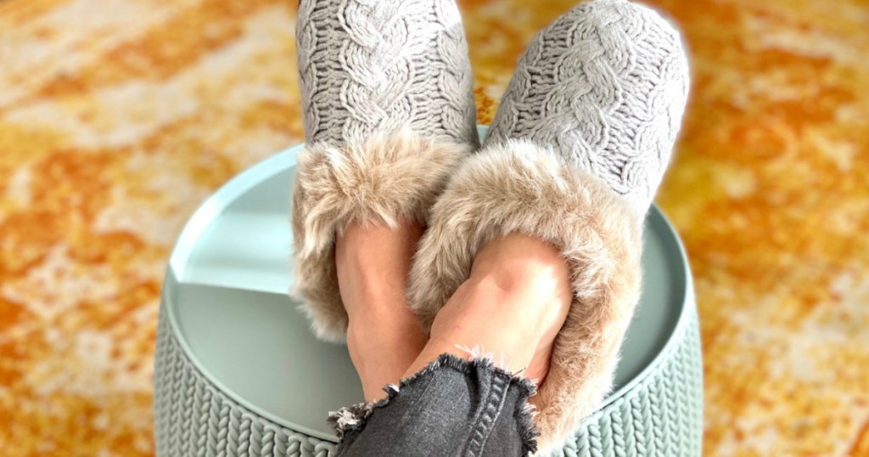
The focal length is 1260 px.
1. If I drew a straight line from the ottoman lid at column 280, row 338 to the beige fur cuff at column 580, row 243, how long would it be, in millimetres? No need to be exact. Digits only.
254
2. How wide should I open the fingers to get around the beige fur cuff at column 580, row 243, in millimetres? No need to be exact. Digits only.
147
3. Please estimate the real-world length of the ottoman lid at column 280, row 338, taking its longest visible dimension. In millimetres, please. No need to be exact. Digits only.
380
